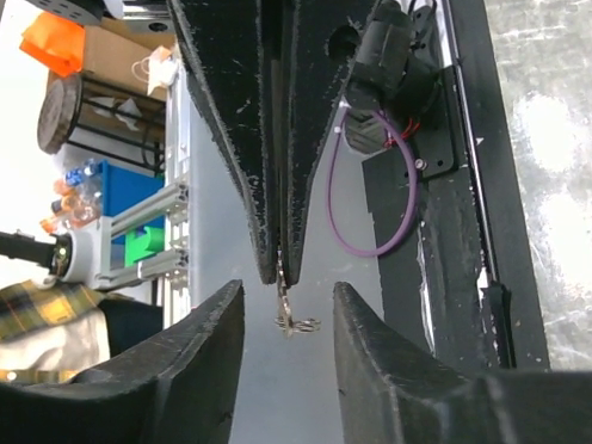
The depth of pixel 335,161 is 23.4 in.
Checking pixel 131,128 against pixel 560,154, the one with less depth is pixel 560,154.
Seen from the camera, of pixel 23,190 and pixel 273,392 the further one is pixel 23,190.
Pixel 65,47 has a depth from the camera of 82.4 in.
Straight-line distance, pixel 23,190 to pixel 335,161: 75.5 in.
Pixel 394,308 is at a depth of 19.6 in.
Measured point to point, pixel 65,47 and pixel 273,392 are 80.6 in apart.
